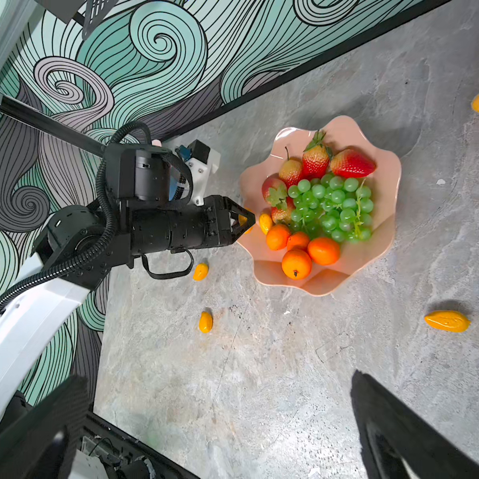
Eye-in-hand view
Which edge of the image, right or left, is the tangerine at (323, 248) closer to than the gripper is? right
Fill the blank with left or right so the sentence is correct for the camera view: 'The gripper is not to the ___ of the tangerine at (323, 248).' right
